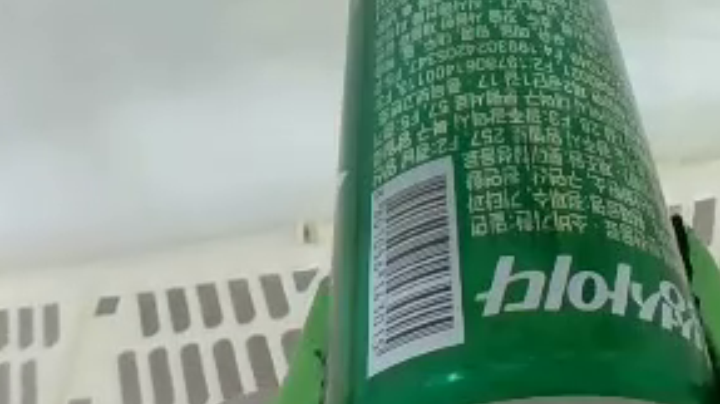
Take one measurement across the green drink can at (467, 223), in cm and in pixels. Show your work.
Physical size: about 4.8 cm
Edges: (335, 254), (658, 179)
Apparent size = sqrt((658 - 335)^2 + (254 - 179)^2) = 332 px
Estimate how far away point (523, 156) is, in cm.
12.3
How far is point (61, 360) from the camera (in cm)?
27.4
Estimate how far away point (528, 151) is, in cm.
12.3
